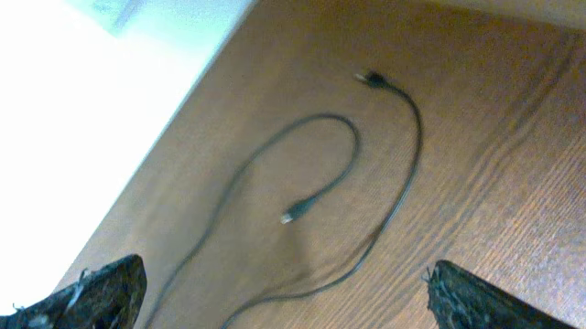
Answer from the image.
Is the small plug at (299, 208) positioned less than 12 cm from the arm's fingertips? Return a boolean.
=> false
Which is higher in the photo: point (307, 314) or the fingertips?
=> the fingertips
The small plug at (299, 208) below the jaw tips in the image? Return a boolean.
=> false
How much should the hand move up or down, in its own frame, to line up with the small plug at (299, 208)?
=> 10.3 cm down
